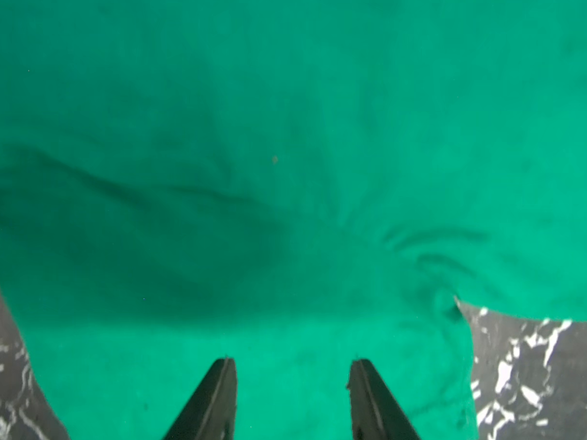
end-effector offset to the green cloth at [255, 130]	left by 1.6 cm, up by 5.1 cm, forward by 6.2 cm
